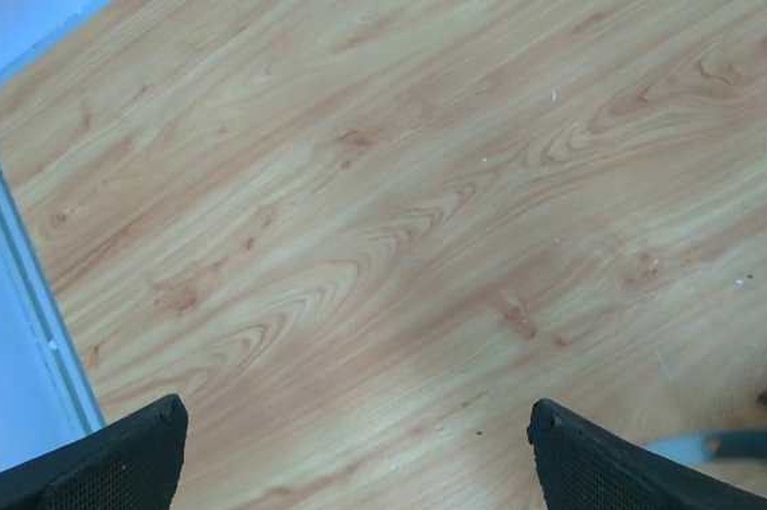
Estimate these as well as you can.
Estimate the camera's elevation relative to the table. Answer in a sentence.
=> It's 41.1 centimeters up.
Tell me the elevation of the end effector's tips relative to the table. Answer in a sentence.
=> The tips are 26.5 centimeters up.
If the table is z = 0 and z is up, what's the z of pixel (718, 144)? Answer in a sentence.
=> Its height is 0.0 centimeters.
